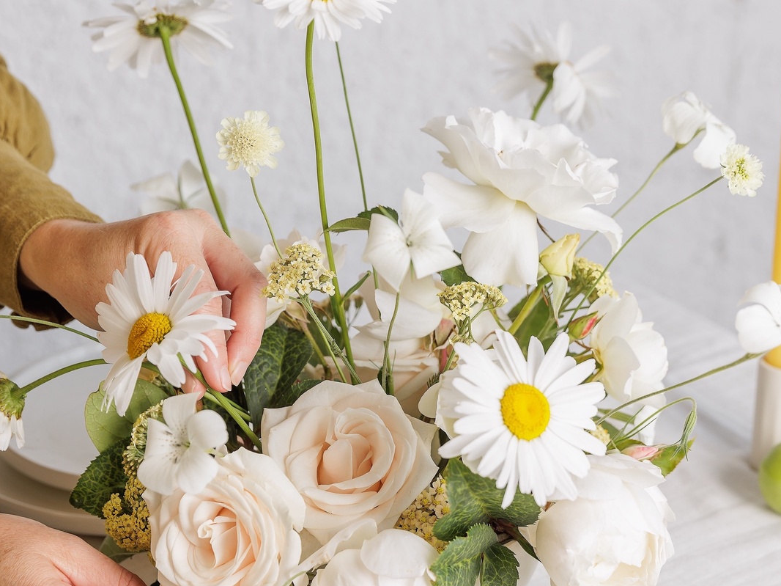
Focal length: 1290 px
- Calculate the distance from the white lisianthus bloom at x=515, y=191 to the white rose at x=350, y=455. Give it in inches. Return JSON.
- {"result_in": 5.1}
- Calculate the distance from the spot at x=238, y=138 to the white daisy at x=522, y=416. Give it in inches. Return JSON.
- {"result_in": 6.7}
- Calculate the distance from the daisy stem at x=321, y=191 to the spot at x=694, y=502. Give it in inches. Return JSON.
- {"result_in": 15.1}
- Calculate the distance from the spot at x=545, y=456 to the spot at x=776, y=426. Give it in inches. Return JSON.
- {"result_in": 16.4}
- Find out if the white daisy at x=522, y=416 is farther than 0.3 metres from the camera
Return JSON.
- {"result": true}
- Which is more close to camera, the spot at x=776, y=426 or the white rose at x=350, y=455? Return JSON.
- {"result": "white rose at x=350, y=455"}
